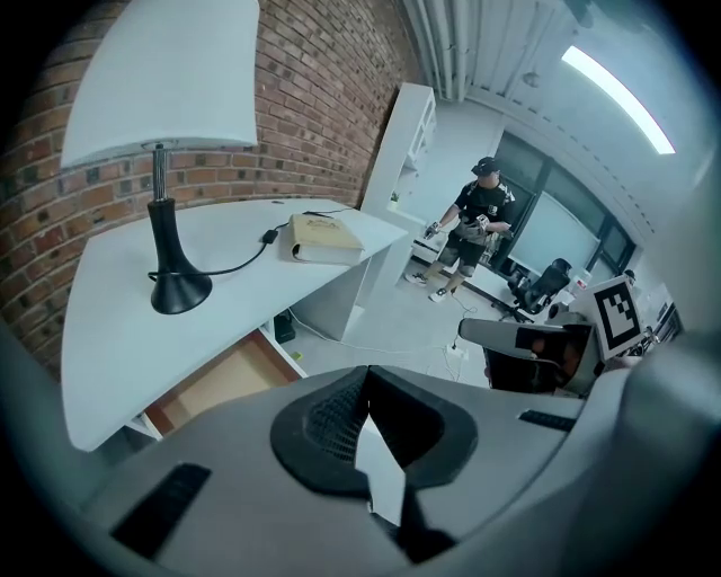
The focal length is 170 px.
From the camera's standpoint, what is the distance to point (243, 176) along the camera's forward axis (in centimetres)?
55.3

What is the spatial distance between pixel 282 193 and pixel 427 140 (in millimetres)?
1799

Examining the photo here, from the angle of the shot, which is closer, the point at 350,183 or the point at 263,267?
the point at 263,267

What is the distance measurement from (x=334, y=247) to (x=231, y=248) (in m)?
0.227

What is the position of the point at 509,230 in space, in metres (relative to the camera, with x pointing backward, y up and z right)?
(-2.220, 0.907, 2.414)

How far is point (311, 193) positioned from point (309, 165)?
0.179 meters

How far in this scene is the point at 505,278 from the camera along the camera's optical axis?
96.94 inches

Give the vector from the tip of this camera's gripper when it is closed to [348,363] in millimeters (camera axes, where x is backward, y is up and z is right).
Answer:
(-870, -421, -94)

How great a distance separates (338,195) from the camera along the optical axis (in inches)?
48.55

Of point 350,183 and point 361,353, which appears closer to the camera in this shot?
point 361,353

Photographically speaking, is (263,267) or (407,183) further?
(407,183)

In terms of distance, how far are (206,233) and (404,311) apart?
1.523 meters

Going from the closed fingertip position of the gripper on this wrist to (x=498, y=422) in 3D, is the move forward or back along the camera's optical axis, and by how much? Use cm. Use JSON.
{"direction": "back", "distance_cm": 6.7}

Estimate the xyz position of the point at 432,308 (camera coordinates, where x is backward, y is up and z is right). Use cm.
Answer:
(-176.9, -24.8, 75.1)

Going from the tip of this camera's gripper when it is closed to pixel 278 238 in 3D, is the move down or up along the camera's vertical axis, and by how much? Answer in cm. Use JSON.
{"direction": "up", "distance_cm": 17.5}

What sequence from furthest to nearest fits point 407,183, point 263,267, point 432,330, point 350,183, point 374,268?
1. point 407,183
2. point 432,330
3. point 350,183
4. point 374,268
5. point 263,267

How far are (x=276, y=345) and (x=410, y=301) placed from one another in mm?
1565

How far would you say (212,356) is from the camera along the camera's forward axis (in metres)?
0.150

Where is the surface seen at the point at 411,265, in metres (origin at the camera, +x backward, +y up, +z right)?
(-2.618, 0.318, 0.770)

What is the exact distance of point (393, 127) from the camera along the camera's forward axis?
1126 mm

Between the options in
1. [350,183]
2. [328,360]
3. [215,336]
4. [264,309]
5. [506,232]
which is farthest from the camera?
[506,232]

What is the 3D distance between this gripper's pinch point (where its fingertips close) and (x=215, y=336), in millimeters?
197

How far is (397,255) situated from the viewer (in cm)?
158.1

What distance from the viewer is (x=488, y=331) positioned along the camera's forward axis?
5.80 inches

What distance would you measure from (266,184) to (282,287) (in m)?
0.701

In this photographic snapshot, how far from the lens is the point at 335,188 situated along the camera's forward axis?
1.158 m

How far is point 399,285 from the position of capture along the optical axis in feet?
6.356
